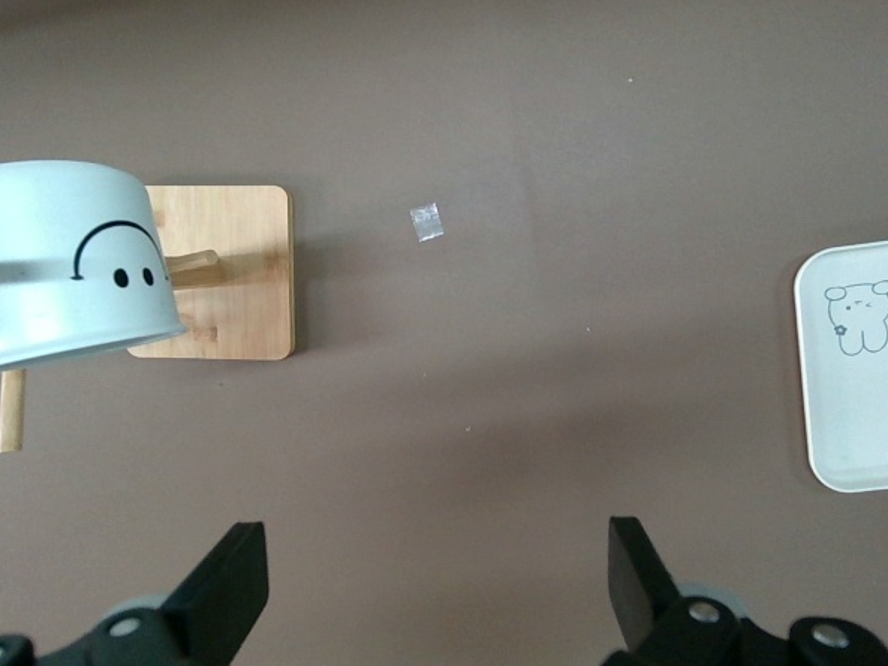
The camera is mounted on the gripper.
Euclidean distance to the cup at [71, 283] from fingertips ... 21.1 cm
lateral move to align with the small scrap at [427, 220] ... 3.6 cm to the left
the small scrap at [427, 220] axial distance ahead of gripper ... 37.2 cm
